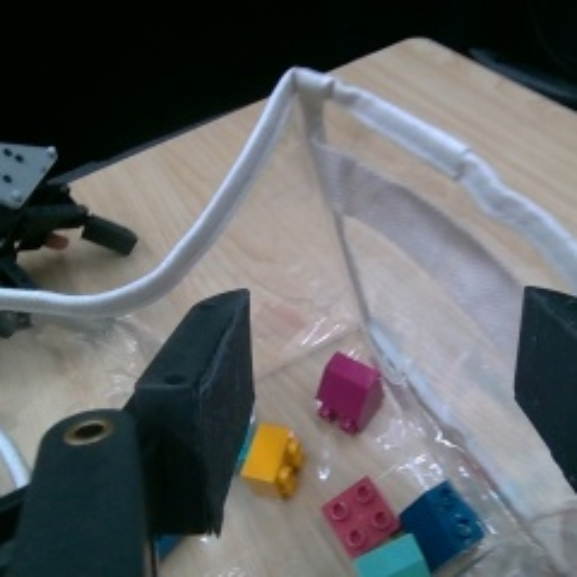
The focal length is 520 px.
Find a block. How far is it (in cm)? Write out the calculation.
Position in the image: (361, 518)
Endpoints: (337, 533), (385, 501)
Apparent span = √((385 - 337)² + (533 - 501)²) = 58 px
Real span ≈ 3.0 cm
Depth = focal length × real span / apparent span = 520 × 3.0 / 58 = 26.9 cm
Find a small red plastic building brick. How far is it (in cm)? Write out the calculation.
Position in the image: (349, 393)
Endpoints: (321, 383), (378, 408)
Apparent span = √((378 - 321)² + (408 - 383)²) = 62 px
Real span ≈ 3.8 cm
Depth = focal length × real span / apparent span = 520 × 3.8 / 62 = 31.9 cm
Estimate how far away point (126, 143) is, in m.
1.102
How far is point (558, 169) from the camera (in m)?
0.465
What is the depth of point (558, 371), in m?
0.088
